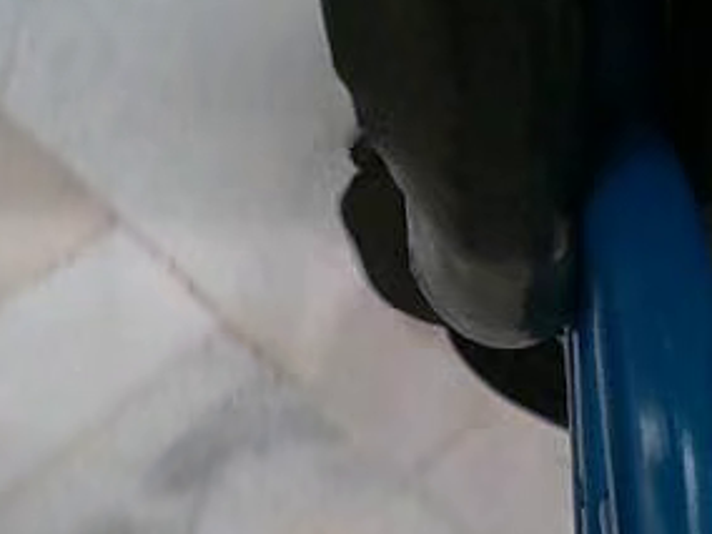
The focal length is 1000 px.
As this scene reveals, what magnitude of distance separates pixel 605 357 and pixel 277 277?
73.2 cm

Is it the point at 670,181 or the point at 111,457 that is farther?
the point at 111,457

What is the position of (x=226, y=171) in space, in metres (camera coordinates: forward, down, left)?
(0.813, -0.072, 0.097)

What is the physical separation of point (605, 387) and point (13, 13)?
85.8cm

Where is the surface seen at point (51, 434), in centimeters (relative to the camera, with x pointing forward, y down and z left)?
(79.3, 12.9, 23.0)

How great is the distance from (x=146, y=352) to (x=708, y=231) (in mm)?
750

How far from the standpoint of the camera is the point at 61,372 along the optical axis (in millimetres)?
800

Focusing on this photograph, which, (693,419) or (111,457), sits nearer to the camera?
(693,419)

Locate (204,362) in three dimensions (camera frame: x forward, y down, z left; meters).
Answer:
(0.788, 0.074, 0.114)

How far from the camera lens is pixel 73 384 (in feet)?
2.62

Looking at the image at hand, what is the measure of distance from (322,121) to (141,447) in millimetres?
286

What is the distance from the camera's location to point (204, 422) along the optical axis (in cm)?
78.0

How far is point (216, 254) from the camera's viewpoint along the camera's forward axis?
0.80 metres

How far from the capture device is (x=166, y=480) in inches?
30.56

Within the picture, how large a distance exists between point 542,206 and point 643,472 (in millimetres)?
20

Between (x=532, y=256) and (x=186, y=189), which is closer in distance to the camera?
(x=532, y=256)

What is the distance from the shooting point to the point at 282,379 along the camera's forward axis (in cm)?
77.9

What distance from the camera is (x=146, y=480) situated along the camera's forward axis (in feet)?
2.55

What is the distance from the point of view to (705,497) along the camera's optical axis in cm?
6.3

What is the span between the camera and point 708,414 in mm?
63

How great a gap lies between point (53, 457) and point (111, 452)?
0.145 ft
